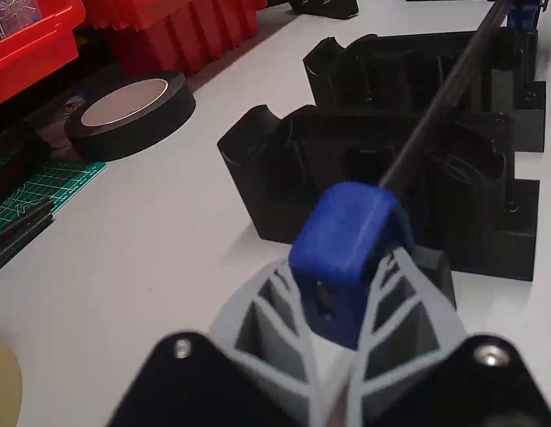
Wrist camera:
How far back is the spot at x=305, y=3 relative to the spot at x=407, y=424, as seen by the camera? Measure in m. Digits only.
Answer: 0.426
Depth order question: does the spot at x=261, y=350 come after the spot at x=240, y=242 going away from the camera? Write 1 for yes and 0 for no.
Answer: 0
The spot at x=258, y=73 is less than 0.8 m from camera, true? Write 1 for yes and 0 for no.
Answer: 1
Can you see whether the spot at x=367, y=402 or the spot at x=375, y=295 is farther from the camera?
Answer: spot at x=375, y=295
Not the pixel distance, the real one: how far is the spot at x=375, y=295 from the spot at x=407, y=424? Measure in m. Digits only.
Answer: 0.039
